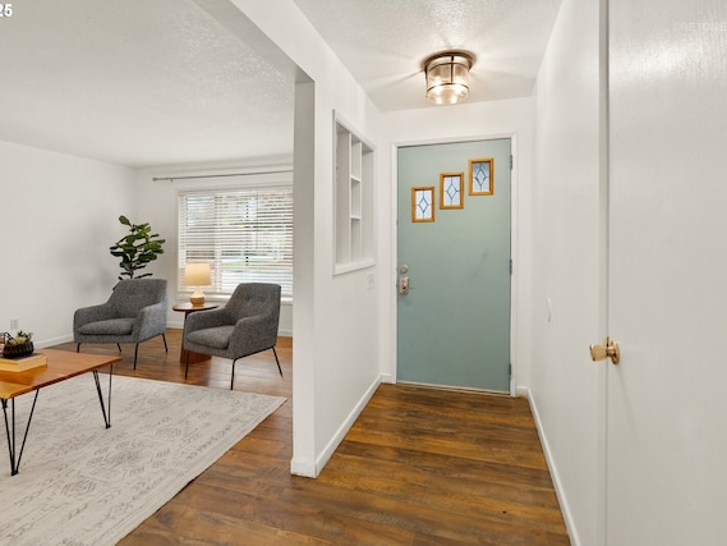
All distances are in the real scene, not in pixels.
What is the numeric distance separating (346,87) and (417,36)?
0.56 meters

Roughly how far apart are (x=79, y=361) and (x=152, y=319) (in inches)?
64.8

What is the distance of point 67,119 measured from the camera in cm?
370

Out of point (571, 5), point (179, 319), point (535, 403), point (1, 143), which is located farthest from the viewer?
point (179, 319)

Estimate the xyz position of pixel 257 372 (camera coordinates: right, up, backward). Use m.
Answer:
(-1.04, -0.98, -3.92)

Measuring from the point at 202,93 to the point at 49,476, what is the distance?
2.72m

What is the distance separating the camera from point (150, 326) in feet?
13.7

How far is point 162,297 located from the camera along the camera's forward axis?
14.9ft

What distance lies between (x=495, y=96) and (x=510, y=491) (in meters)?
2.68

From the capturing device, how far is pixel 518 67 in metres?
2.56

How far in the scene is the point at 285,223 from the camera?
5.51 metres

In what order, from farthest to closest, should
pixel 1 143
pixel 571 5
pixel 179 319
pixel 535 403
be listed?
pixel 179 319 → pixel 1 143 → pixel 535 403 → pixel 571 5

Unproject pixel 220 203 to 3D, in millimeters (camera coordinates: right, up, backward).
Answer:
(-2077, 1001, -5788)

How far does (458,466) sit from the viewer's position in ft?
7.19

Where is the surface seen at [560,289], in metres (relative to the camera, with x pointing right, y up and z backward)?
(0.97, -0.08, -1.95)

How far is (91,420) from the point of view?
2.77 meters

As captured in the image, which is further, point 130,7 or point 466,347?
point 466,347

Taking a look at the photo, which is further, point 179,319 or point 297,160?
point 179,319

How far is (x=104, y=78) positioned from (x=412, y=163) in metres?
2.35

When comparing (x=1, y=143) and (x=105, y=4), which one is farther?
(x=1, y=143)

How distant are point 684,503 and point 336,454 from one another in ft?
6.12

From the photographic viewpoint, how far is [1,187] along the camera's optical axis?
4.45 m

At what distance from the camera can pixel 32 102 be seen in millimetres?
3268
